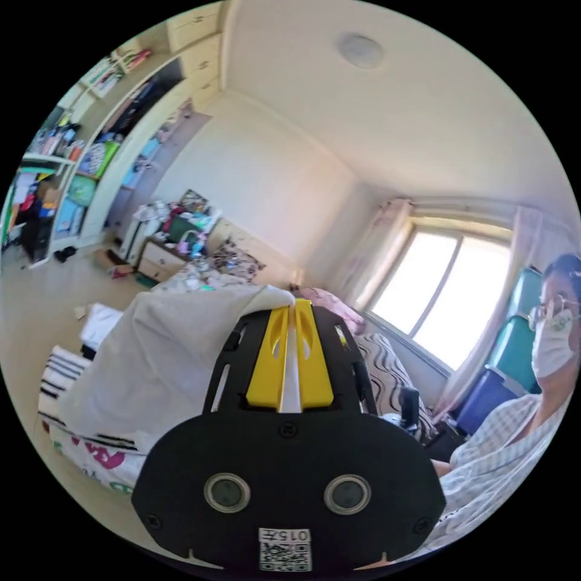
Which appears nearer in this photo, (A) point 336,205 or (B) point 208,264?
(B) point 208,264

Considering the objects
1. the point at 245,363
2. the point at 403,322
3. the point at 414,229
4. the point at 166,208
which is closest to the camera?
the point at 245,363

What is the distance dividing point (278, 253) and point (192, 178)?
1.761m

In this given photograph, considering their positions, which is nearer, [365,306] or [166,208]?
[166,208]

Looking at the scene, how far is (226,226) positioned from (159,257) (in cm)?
101.9

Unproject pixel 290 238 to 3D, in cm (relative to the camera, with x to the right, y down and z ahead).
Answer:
(-3.2, -95.0, 267.6)

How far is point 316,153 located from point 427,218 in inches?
83.48

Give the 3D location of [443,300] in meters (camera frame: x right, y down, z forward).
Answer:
(1.884, 0.043, 1.624)

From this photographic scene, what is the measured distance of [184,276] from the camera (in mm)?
1436

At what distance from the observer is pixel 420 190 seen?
1.858 meters

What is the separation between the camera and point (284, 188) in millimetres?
2349

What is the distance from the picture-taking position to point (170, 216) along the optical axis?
1.654 m

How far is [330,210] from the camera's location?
2713 millimetres

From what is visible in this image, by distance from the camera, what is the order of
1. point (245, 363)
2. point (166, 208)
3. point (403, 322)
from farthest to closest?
1. point (403, 322)
2. point (166, 208)
3. point (245, 363)

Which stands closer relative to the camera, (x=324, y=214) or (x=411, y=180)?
(x=411, y=180)

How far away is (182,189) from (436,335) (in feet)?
12.504

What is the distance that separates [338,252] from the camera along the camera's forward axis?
3.036 metres

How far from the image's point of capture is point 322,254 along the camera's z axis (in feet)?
9.675

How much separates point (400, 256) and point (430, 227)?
29.59 inches

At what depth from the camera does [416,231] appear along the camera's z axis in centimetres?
233.0

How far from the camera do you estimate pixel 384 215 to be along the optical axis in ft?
8.462

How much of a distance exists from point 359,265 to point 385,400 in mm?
2090

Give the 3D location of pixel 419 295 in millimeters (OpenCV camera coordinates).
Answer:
(1739, -19, 1944)
